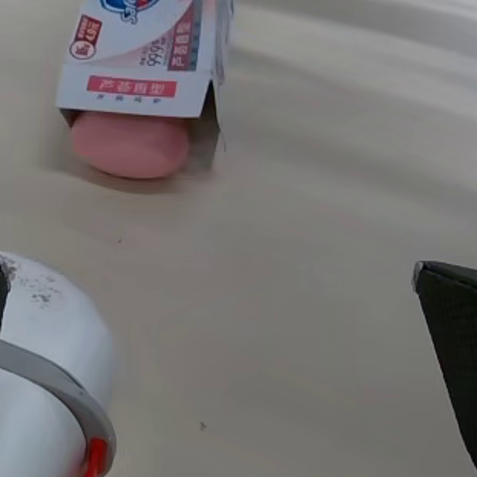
### If you measured the pink soap bar with a tape, what would you get along its longest side? Use m. Roughly is fine.
0.05 m.

### Is the pink soap bar small enough across to fit a 0.011 m opening? Write 1 for yes and 0 for no.
0

